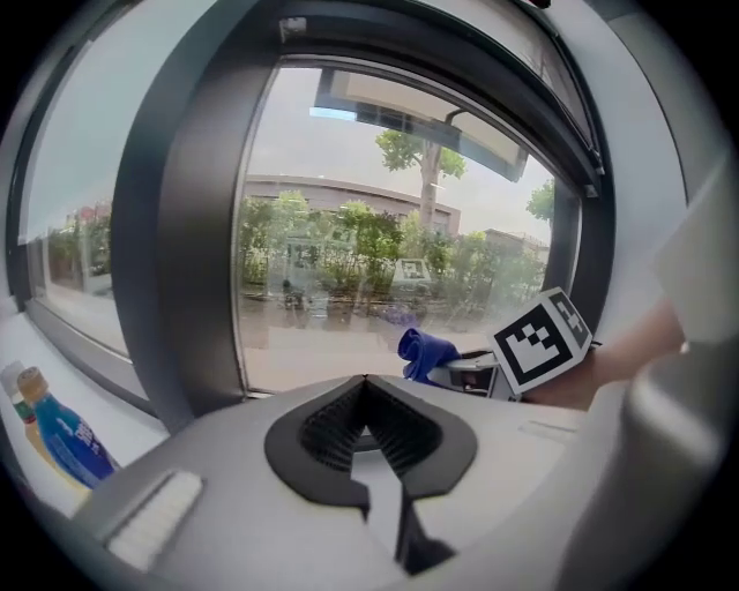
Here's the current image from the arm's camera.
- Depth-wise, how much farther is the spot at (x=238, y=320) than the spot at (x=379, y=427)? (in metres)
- 0.144 meters.
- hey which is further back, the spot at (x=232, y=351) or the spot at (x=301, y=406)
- The spot at (x=232, y=351).
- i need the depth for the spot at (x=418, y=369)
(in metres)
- 0.203 meters.
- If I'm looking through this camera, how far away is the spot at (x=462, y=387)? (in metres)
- 0.176 meters.
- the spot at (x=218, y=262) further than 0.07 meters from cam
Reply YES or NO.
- YES.
